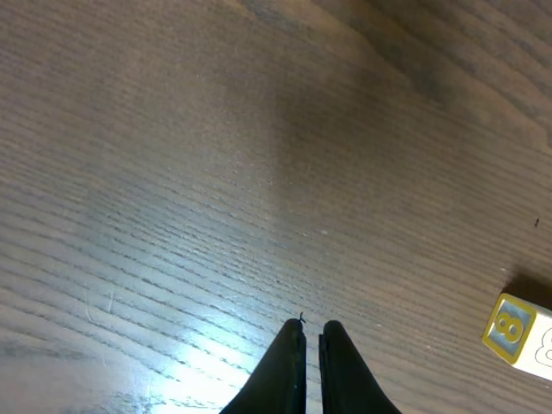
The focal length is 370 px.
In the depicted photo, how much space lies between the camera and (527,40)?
0.590 ft

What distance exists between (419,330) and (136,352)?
0.146 m

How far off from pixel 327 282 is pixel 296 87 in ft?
0.322

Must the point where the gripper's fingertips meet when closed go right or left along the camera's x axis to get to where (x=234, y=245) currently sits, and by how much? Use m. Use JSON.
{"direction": "left", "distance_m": 0.029}

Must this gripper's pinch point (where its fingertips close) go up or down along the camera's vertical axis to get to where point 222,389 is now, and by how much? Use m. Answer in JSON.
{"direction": "down", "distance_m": 0.060}

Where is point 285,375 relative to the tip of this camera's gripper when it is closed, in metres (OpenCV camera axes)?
(-0.007, -0.004, -0.030)

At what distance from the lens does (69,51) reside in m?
0.177

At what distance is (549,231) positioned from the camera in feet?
0.624

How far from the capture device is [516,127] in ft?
0.604

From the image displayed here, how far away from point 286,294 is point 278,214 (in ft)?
0.136

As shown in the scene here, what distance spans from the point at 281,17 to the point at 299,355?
15.7 cm

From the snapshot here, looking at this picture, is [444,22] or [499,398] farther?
[499,398]

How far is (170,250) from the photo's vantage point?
0.187 meters

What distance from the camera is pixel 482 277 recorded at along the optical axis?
0.629 ft

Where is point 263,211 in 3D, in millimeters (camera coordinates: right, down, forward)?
(-6, 2, 186)

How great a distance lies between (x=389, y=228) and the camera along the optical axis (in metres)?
0.188

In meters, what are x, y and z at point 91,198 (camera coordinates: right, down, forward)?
(-0.086, -0.004, 0.184)

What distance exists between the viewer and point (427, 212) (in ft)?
0.616

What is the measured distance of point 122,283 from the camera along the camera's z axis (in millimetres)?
188

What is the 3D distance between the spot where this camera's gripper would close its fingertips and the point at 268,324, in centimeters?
10.1

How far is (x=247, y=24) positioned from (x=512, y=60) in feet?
0.444

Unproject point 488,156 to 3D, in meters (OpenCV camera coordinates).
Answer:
(0.111, -0.026, 0.186)

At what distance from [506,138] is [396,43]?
0.077 meters
